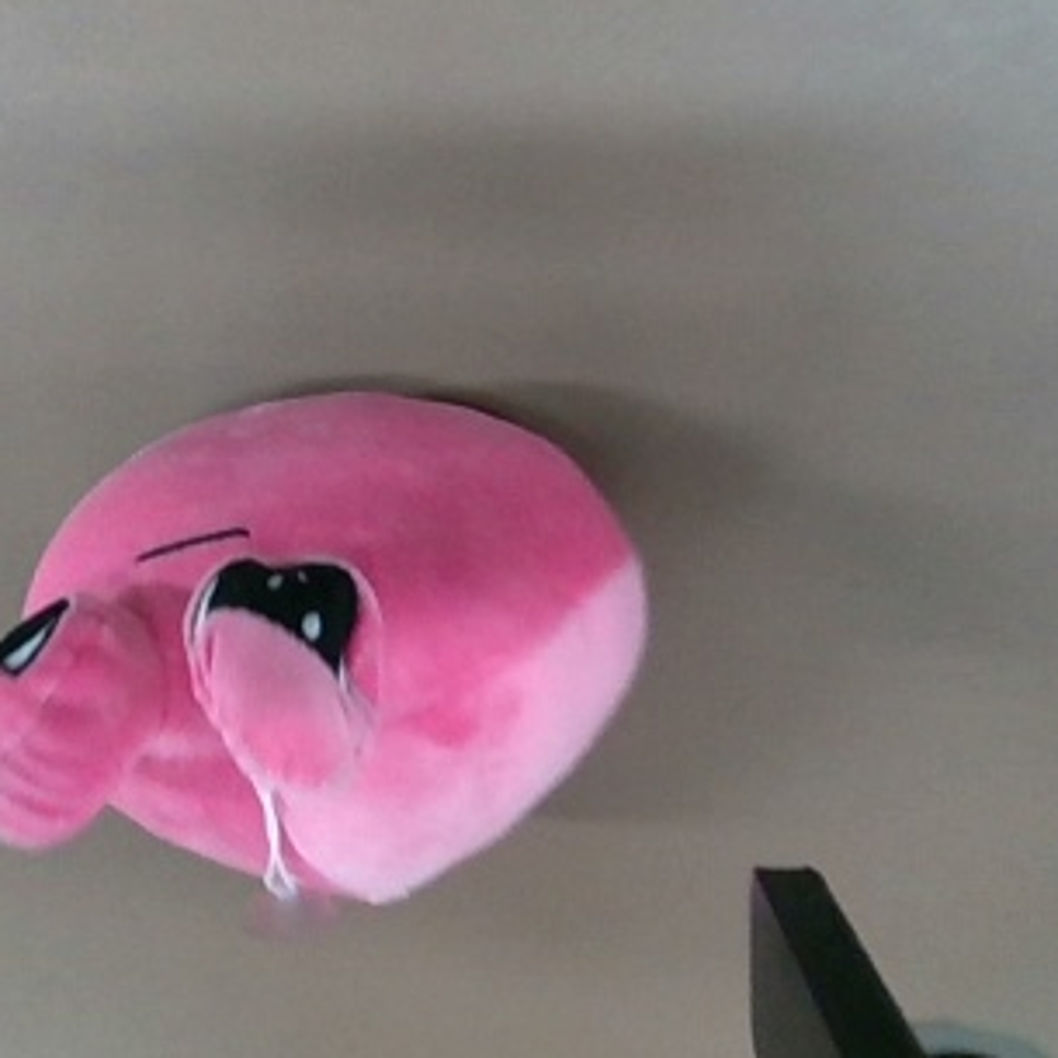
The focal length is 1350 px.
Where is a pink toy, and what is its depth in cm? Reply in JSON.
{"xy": [334, 629], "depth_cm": 30.2}
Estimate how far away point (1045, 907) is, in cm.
43.9
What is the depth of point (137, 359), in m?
0.48
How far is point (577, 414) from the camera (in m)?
0.44
